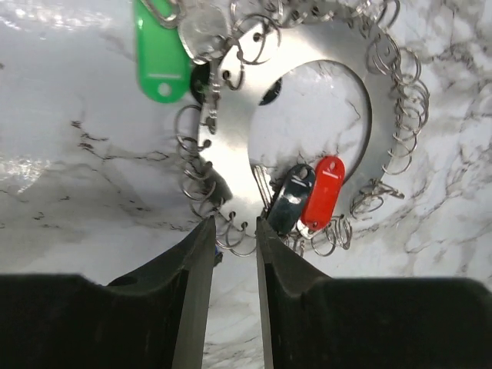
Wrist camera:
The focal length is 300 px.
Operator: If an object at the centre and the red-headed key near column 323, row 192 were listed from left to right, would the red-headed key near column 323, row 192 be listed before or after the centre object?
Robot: After.
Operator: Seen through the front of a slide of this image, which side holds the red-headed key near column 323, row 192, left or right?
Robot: Right.
